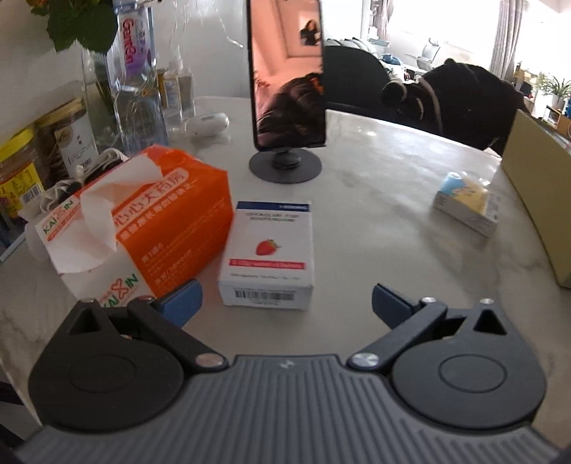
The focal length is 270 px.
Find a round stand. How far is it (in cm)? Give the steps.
Position in the image: (296, 165)
Edges: (250, 170), (321, 163)
Size in the image = sqrt((321 - 250)^2 + (170 - 163)^2) = 71 px
Physical size: about 8.6 cm
Distance from the camera = focal length * physical size / size in the image = 270 * 8.6 / 71 = 32.7 cm
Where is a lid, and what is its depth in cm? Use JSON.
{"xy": [72, 107], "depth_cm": 22.6}
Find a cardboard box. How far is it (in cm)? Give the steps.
Position in the image: (266, 270)
Edges: (224, 253), (312, 256)
Size in the image = sqrt((312 - 224)^2 + (256 - 253)^2) = 88 px
Physical size: about 5.8 cm
Distance from the camera = focal length * physical size / size in the image = 270 * 5.8 / 88 = 17.8 cm
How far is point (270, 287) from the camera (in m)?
0.157
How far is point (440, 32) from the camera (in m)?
2.950
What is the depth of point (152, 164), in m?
0.150
